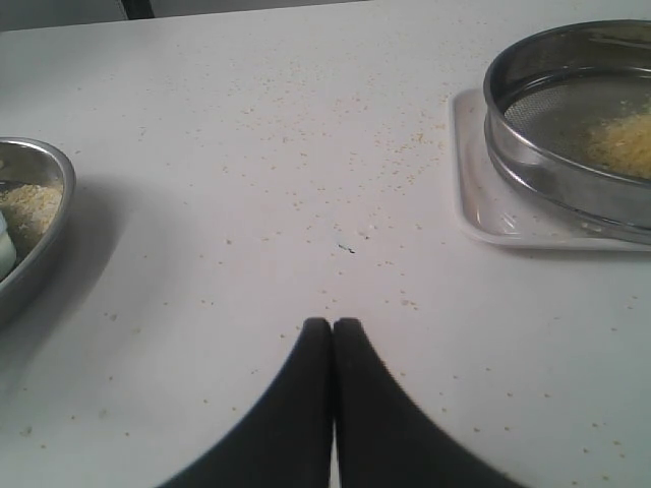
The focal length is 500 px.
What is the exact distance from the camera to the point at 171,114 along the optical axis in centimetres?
49.3

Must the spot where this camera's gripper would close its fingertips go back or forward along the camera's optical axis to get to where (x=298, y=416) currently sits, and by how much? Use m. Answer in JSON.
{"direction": "back", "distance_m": 0.044}

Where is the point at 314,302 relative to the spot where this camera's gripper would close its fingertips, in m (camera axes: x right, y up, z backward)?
(-0.007, -0.016, -0.178)

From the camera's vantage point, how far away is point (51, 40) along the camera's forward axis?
69.4 centimetres

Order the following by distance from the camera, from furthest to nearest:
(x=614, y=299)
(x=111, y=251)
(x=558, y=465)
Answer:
(x=111, y=251), (x=614, y=299), (x=558, y=465)

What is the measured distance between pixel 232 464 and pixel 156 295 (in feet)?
0.887

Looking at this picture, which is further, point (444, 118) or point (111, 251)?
point (444, 118)

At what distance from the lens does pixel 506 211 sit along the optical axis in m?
0.337

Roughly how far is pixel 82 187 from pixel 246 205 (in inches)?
5.81

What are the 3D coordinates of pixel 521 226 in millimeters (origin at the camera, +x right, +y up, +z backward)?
(127, -3, -325)

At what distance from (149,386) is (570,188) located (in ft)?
0.851

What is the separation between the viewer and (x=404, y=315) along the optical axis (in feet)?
0.934

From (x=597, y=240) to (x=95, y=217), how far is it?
347 mm

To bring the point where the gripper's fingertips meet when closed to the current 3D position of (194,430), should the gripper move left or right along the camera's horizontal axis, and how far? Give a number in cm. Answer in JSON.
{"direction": "left", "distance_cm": 6.5}

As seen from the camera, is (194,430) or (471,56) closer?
(194,430)

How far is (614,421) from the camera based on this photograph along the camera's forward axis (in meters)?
0.230

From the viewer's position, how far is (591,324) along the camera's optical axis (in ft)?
0.881

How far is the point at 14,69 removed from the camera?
0.630m

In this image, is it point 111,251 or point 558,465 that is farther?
point 111,251

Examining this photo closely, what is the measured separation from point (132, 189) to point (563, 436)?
0.339 metres

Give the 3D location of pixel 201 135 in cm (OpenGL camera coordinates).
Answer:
(-11.1, 7.8, -45.7)

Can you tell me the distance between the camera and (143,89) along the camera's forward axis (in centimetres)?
54.1

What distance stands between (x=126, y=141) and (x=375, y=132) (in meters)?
0.228

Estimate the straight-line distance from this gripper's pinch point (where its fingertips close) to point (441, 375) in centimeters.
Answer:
15.5

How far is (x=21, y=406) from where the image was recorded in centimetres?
26.9

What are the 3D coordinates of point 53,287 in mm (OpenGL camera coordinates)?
(-177, -43, -331)

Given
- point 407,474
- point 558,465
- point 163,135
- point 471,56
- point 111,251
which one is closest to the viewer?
point 407,474
